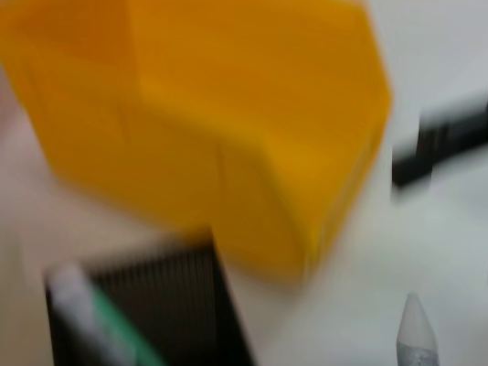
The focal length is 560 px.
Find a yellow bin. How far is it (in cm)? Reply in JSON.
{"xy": [230, 113], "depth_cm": 45.0}
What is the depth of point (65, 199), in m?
0.391
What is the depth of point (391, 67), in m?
0.515
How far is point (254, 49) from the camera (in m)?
0.403
